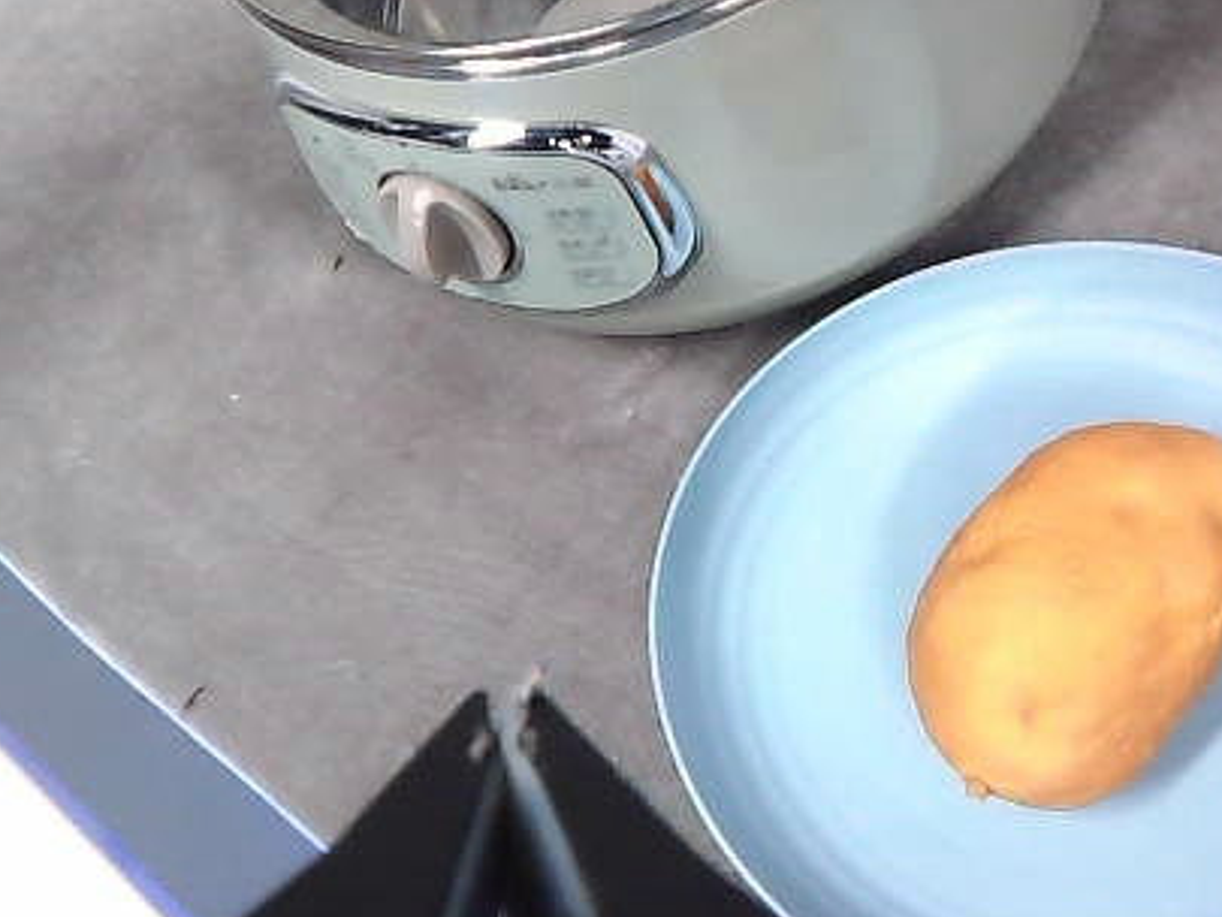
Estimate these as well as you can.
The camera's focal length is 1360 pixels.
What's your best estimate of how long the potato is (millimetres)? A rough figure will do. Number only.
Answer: 92
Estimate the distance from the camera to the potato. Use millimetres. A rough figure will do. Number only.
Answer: 285
